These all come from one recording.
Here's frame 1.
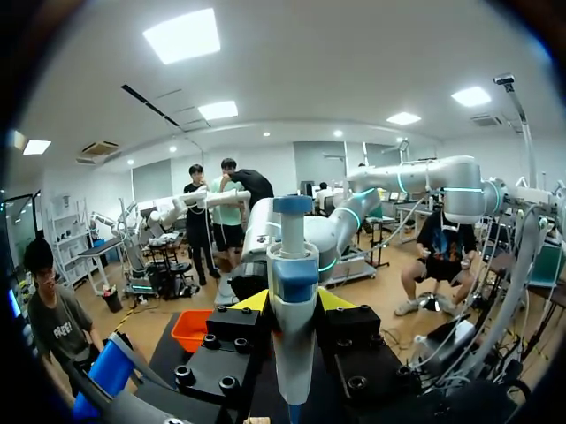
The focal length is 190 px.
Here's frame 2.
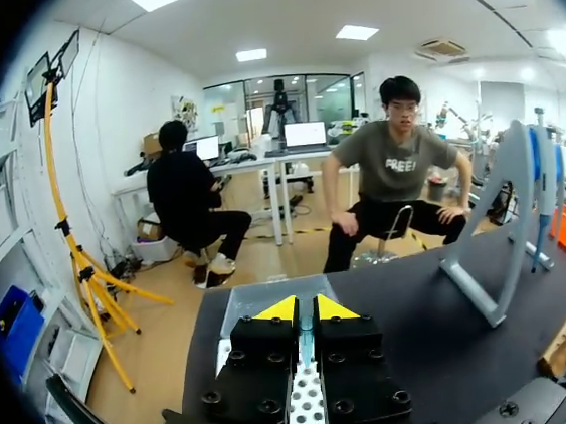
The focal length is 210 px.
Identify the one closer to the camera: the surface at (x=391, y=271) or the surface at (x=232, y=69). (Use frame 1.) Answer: surface at (x=232, y=69)
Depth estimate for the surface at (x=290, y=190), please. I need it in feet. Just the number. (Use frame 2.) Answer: 10.4
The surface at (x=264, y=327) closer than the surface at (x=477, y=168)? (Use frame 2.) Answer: Yes
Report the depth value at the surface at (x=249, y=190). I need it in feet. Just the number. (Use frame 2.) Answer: 11.2
